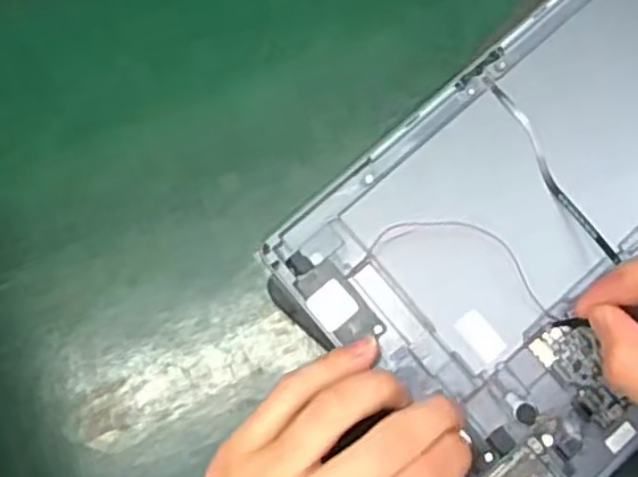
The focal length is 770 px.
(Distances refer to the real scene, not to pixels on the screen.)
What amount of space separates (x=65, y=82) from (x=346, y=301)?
17.5 cm

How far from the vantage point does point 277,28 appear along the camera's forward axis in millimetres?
375

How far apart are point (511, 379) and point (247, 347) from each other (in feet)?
0.387

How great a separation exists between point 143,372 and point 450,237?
0.486ft

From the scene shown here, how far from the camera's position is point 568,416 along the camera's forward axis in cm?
31.1

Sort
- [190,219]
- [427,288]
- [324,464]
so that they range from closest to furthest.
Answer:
1. [324,464]
2. [427,288]
3. [190,219]

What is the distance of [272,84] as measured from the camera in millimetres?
371

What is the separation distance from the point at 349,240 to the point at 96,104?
0.143 m

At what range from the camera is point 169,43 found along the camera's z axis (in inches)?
15.09

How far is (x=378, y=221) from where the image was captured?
0.334 meters

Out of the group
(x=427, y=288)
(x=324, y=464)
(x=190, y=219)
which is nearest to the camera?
(x=324, y=464)

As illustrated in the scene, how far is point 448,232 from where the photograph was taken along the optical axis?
330 millimetres

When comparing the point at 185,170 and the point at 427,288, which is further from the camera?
the point at 185,170

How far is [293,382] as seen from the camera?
0.306 metres

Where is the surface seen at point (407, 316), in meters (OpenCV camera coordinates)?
(0.038, 0.033, 0.328)

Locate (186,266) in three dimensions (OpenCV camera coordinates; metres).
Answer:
(-0.058, 0.012, 0.366)

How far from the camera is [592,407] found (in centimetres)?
30.9

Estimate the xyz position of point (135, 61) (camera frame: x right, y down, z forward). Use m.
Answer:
(-0.087, -0.086, 0.384)

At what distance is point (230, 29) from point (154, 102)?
50 mm

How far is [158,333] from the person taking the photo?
0.364m

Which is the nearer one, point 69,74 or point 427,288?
point 427,288

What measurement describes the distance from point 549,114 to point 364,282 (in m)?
0.112
